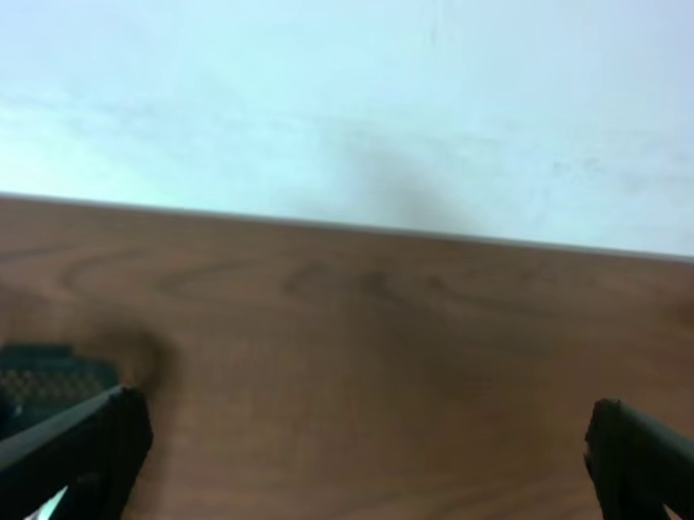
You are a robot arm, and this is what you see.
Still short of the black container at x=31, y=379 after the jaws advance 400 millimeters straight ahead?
nope
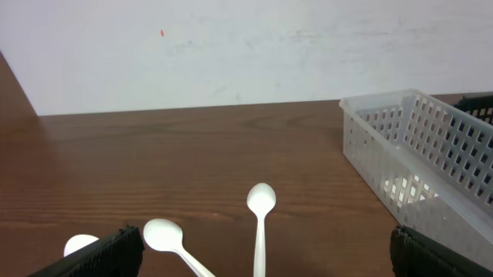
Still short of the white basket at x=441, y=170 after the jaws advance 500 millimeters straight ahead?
nope
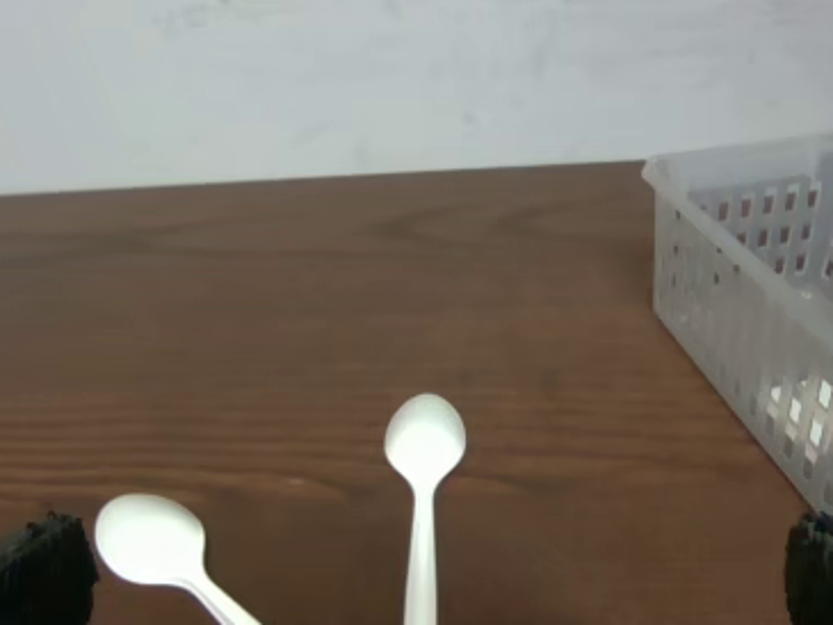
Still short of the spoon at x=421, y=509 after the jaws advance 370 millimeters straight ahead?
nope
